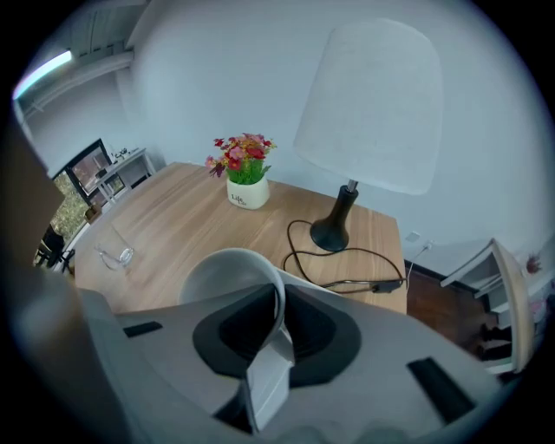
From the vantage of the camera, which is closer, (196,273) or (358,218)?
(196,273)

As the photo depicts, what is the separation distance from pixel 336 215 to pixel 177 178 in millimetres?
676

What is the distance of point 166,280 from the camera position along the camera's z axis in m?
0.216

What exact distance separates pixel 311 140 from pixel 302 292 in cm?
14.3

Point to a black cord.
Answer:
[375,285]

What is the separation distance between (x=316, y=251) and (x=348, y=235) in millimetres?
91

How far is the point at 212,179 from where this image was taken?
486 mm

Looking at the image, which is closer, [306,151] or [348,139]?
[348,139]

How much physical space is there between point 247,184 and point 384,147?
28.6 centimetres

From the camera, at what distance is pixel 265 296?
0.085 meters

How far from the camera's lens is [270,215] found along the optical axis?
347 mm

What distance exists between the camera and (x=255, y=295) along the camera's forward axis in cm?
8.2

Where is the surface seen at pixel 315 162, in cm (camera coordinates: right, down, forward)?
(3.7, -5.9, 12.4)

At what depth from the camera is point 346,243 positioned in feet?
0.906

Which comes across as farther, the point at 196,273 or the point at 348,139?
the point at 196,273

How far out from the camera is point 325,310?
61 mm

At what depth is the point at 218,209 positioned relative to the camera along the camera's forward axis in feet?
1.196

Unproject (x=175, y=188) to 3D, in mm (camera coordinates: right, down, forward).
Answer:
(-425, -130, 451)
